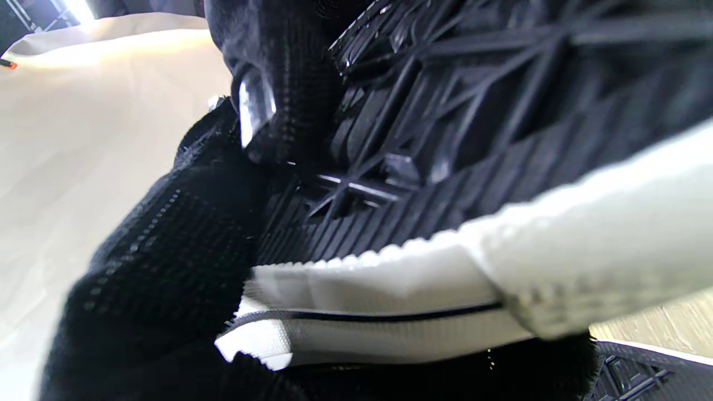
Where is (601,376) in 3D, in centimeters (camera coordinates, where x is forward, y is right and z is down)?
(16.2, 13.7, 8.8)

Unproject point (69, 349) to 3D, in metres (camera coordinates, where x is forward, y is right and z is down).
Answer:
(0.049, -0.045, 0.022)

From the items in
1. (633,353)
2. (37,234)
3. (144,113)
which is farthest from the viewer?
(144,113)

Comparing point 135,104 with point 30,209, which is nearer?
point 30,209

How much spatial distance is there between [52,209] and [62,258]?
9.2cm

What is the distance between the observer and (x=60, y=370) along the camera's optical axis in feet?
0.156

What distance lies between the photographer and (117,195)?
1.756 feet

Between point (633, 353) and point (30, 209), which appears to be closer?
point (633, 353)

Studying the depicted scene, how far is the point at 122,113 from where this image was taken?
1.935ft

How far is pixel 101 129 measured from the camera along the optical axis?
1.869 feet

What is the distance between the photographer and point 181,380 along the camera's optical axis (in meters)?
0.052

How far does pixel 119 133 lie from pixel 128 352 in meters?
0.681

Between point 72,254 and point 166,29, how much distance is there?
0.517 meters

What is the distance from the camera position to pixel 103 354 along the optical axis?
0.050m

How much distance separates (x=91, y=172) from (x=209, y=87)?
0.903 feet

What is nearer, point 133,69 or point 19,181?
point 19,181

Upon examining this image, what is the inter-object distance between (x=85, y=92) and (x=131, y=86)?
0.266 ft

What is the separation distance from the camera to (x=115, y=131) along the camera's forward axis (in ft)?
1.888

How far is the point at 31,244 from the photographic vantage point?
18.86 inches

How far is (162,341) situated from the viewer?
55 mm

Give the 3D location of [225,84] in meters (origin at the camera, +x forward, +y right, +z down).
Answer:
(0.658, -0.265, -0.278)

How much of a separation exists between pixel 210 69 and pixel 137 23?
207mm

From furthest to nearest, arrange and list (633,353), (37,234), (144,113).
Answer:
(144,113) > (37,234) > (633,353)
